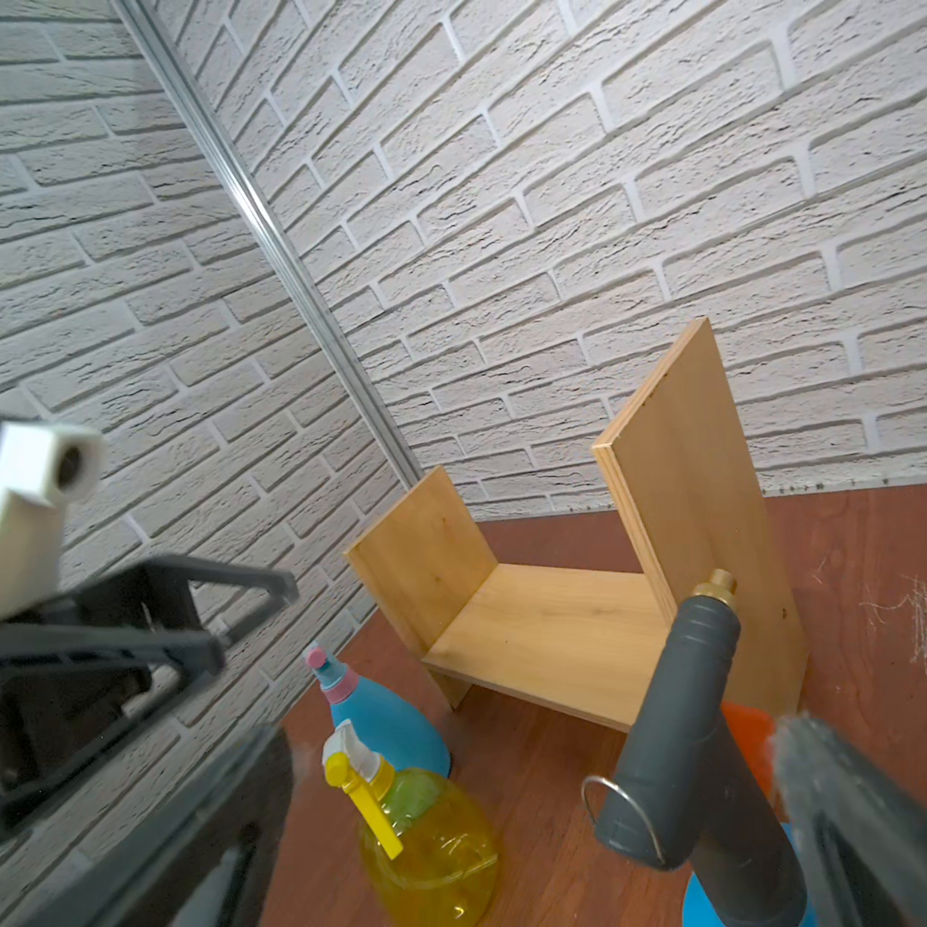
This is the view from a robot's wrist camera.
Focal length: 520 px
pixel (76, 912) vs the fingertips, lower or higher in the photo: lower
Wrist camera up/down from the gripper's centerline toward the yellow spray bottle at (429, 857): down
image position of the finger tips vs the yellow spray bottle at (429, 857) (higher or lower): higher
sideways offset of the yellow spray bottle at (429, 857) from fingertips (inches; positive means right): -3.3
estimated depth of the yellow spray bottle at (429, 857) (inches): 15.3
